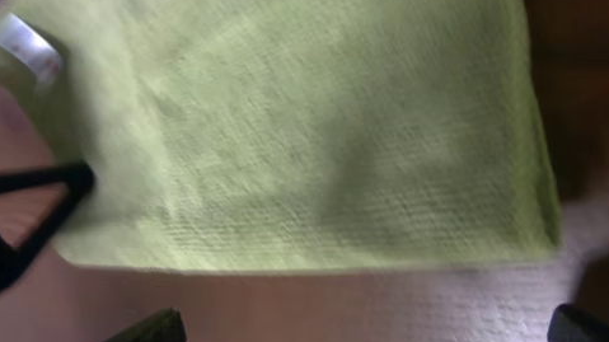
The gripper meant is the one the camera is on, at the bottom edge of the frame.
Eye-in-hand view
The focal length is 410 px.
> Approach-axis distance from fingertips to the green cloth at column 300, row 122, please. Roughly is fine.
The green cloth is 60 millimetres ahead.
> Across and up/down, how far is the green cloth from where the TCP is pointing? Roughly is fine.
Just 20 millimetres left and 35 millimetres up.
